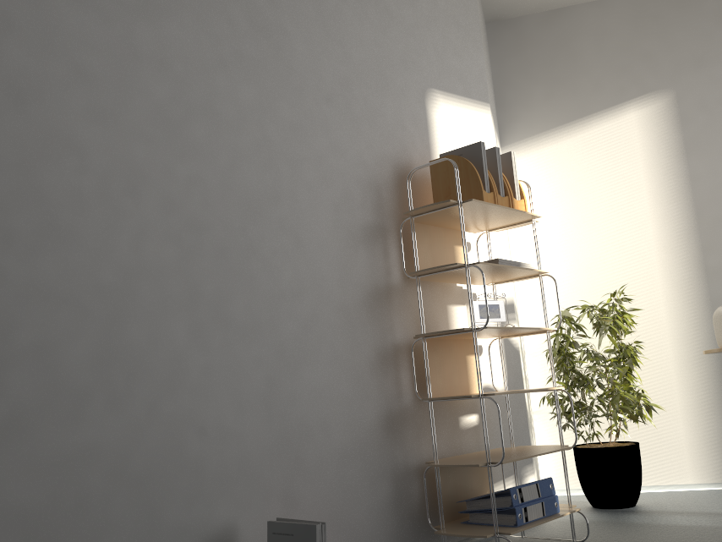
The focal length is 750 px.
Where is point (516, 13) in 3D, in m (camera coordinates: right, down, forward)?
(1.00, -1.65, 4.84)

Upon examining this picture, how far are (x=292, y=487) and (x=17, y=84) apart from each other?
152 cm

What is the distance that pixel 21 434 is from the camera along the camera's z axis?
1879 millimetres

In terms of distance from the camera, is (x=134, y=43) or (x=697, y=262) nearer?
(x=134, y=43)

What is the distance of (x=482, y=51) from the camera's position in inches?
160

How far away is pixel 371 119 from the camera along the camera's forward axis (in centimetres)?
322

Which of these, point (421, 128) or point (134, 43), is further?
point (421, 128)

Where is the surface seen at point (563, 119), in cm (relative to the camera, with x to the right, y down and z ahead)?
(126, -94, 472)

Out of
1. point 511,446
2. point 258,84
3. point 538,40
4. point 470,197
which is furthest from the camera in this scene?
point 538,40

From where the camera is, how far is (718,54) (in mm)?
4542

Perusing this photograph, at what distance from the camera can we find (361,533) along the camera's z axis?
2737mm

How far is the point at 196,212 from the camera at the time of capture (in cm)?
242

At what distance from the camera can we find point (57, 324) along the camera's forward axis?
2.00 m

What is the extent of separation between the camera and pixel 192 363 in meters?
2.31

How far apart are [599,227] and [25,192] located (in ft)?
11.4

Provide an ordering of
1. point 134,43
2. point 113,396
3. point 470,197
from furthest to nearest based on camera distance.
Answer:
point 470,197 > point 134,43 > point 113,396

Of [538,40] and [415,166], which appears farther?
[538,40]

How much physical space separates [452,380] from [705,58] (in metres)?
2.76

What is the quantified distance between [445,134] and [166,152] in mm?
1659

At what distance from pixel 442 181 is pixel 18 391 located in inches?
75.7

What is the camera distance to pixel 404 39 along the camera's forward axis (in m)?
3.52

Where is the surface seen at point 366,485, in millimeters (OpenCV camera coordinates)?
(20, 801, 2802)

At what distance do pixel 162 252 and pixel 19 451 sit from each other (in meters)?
0.71
